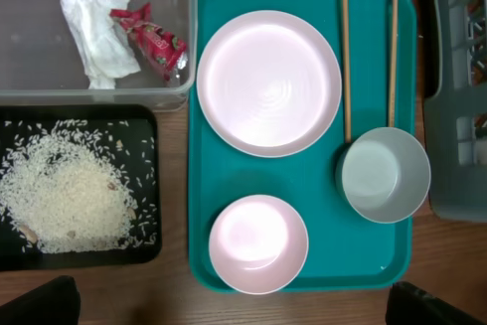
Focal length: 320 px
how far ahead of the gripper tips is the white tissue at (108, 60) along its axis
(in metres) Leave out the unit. 0.329
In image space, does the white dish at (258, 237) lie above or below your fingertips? above
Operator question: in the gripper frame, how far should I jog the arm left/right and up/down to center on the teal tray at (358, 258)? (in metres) 0.172 right, 0.223 down
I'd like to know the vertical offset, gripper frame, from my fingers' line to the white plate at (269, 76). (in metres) 0.009 up
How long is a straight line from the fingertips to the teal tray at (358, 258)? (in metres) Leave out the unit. 0.400
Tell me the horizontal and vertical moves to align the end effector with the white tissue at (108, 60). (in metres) 0.148 left, 0.033 up
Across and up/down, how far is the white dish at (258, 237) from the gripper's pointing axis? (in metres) 0.031 right, 0.178 down
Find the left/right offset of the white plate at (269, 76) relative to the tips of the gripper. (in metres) 0.045 right
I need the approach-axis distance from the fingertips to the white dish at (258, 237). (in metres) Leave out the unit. 0.272
